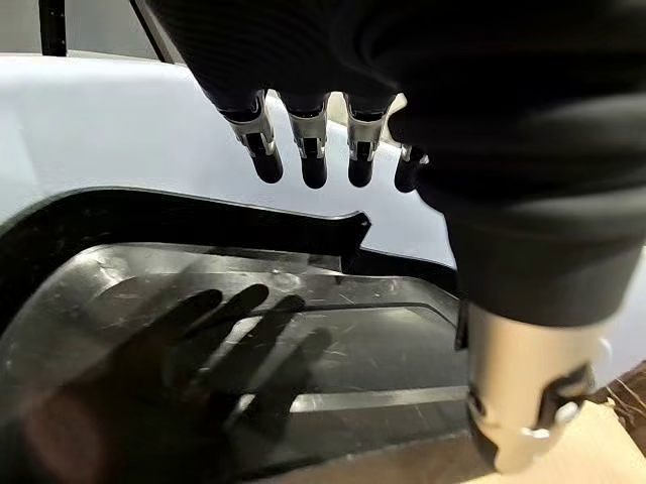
The distance from the camera to the spot at pixel (466,310) is 0.069 m.
From the viewpoint of this photo, the spot at pixel (213,376) is 0.111 m away.
The spot at pixel (320,54) is at a depth of 0.070 m.
